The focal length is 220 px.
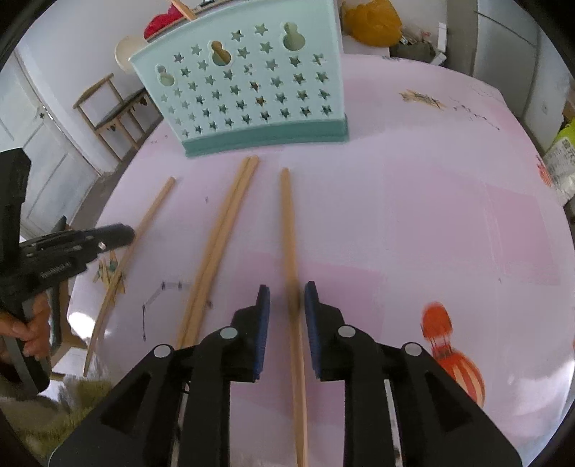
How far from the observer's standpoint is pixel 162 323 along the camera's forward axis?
0.452 feet

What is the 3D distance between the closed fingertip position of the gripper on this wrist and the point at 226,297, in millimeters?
41

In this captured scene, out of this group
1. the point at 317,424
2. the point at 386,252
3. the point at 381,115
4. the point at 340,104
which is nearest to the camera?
the point at 317,424

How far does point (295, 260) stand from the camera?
0.467 feet

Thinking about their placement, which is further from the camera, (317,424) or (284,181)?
(284,181)

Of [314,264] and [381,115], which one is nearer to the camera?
[314,264]

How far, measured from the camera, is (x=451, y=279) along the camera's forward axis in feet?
0.36

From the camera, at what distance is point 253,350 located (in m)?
0.07

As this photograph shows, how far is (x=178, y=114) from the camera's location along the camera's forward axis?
181 millimetres

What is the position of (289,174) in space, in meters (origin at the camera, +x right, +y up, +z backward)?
(0.004, 0.054, -0.182)

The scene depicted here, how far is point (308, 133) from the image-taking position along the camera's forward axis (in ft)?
0.62

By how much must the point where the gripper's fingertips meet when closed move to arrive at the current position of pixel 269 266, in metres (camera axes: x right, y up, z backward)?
(-0.011, 0.017, -0.015)

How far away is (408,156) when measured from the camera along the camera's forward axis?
0.17 metres

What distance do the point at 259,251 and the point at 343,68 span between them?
0.36 metres

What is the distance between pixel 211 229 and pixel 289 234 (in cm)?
6.5

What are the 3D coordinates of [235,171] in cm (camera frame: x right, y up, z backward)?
(-4.6, 6.3, -19.9)

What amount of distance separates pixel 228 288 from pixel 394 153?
0.18m

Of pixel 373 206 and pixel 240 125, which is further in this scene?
pixel 240 125

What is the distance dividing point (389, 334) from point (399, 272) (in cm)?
3.9

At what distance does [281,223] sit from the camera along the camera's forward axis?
159 mm

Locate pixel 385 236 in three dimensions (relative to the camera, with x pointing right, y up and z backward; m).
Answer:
(0.067, 0.001, -0.137)

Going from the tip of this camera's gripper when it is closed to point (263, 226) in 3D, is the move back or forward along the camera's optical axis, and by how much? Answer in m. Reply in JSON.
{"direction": "forward", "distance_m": 0.032}

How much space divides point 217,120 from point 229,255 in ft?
0.44

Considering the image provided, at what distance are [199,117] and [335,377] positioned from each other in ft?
0.76

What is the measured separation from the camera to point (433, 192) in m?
0.14

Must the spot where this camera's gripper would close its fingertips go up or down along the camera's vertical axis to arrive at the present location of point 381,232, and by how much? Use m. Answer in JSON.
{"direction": "up", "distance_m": 0.040}

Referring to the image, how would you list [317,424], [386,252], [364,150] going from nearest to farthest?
1. [317,424]
2. [386,252]
3. [364,150]
